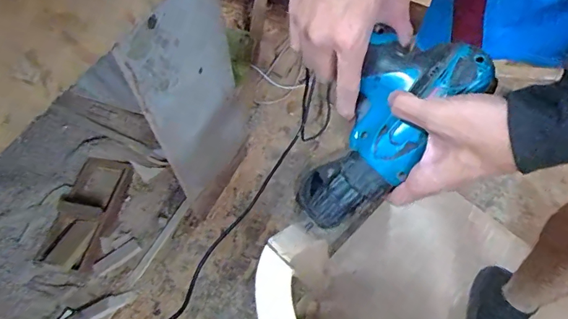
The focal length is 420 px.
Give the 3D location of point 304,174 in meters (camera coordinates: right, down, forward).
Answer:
(0.049, 0.034, 0.984)

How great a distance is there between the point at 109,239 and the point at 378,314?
0.573m

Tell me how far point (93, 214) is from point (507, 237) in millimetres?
869

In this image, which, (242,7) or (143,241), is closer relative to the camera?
(143,241)

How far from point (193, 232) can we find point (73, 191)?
280 millimetres

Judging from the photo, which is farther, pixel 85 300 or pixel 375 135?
pixel 85 300

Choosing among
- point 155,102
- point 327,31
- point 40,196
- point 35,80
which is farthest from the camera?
point 40,196

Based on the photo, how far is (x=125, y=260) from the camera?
2.866 feet

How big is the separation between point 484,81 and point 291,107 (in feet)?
2.607

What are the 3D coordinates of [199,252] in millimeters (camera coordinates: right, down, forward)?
(-179, 197, 887)

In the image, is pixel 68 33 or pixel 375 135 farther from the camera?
pixel 68 33

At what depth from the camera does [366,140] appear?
337mm

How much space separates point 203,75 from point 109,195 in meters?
0.419

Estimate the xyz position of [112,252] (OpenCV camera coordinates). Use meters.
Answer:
(-0.359, 0.195, 0.875)

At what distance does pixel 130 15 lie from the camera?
45.4 centimetres

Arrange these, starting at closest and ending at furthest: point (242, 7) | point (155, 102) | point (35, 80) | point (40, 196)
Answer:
point (35, 80) → point (155, 102) → point (40, 196) → point (242, 7)

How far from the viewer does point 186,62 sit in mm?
615

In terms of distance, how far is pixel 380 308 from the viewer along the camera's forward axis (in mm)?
821

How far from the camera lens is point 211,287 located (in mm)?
845

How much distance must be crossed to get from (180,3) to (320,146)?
54.4 centimetres

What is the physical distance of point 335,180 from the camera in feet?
1.136

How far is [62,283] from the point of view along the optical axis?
0.839 metres

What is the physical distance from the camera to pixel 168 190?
37.45 inches
